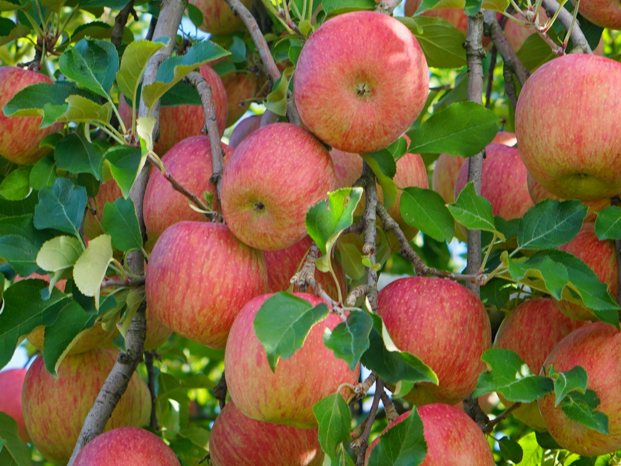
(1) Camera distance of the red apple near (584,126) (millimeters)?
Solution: 992mm
